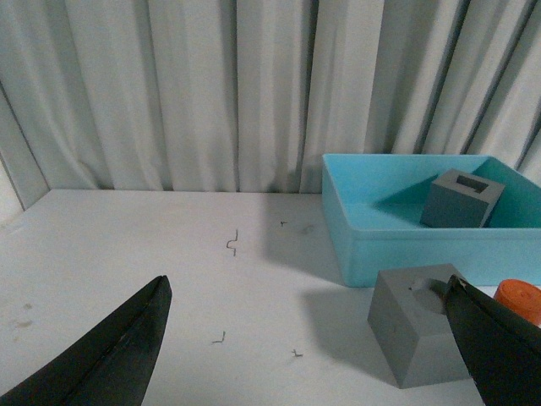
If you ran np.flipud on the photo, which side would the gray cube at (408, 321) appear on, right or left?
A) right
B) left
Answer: A)
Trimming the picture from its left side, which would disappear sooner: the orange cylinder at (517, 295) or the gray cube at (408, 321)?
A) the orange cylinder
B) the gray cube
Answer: B)
